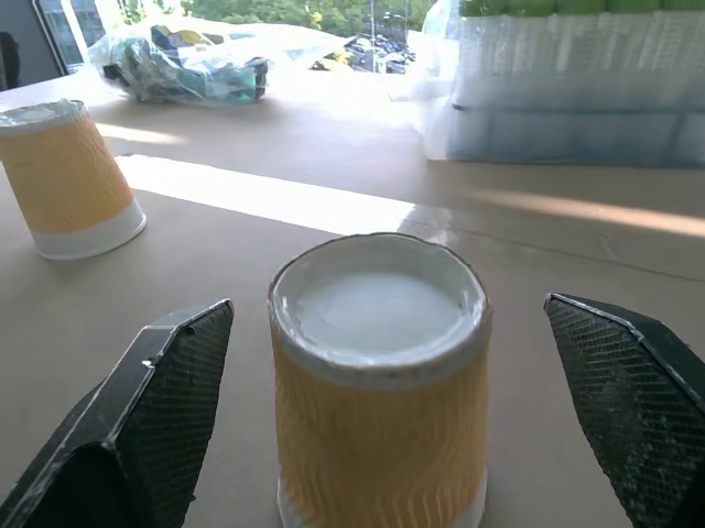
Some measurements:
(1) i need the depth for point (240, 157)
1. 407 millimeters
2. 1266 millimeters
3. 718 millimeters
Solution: 1.
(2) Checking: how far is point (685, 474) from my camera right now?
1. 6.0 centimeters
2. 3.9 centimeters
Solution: 1.
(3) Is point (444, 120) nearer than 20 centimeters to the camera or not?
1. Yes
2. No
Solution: 2.
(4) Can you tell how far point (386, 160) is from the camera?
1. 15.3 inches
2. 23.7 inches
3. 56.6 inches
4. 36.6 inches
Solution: 1.
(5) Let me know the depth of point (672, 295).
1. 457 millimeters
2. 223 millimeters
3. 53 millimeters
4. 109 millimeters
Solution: 2.
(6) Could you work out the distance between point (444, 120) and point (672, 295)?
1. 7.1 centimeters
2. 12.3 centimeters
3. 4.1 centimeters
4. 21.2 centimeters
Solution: 4.
